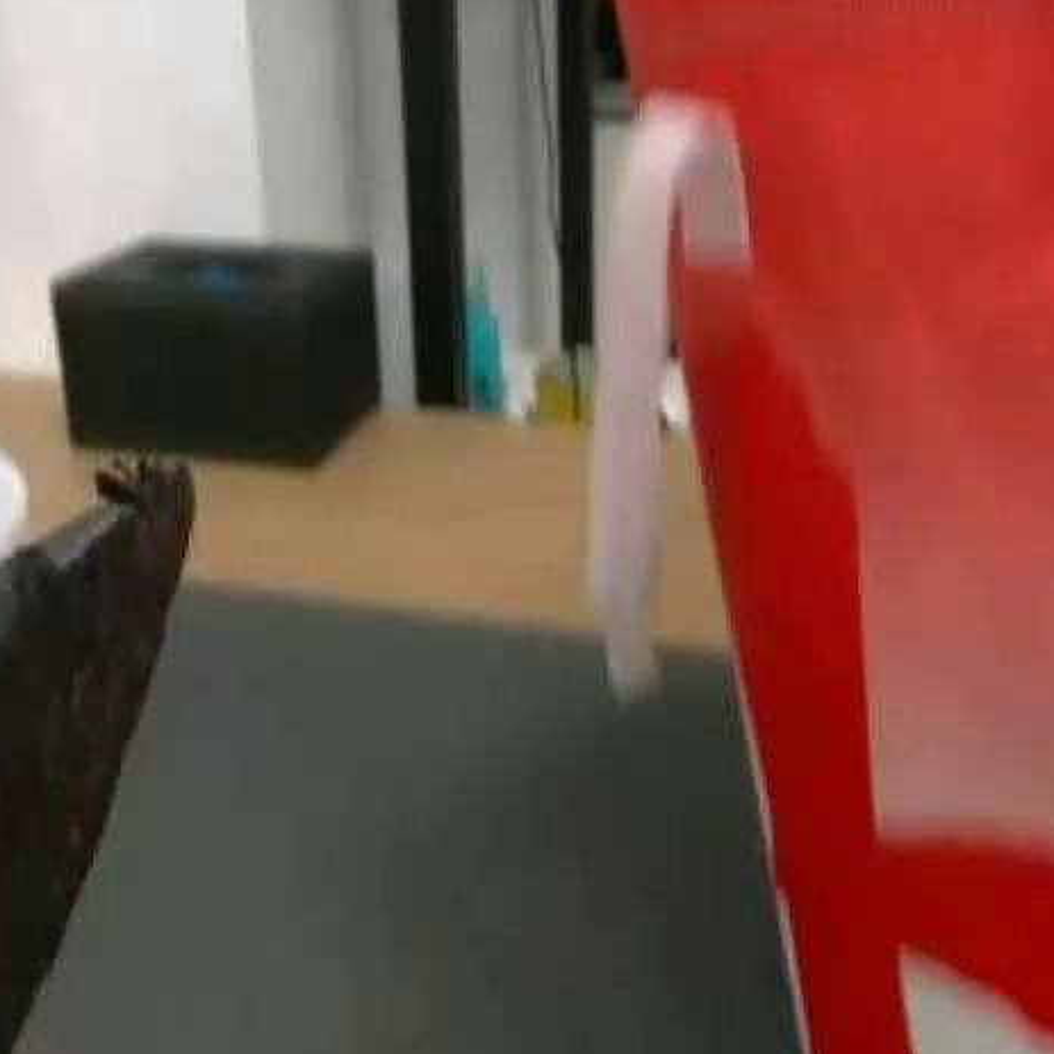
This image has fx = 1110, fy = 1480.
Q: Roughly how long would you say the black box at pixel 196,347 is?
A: I'd guess 22.6 centimeters.
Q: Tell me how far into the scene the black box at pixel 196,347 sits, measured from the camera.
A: Close to 77.6 centimeters.
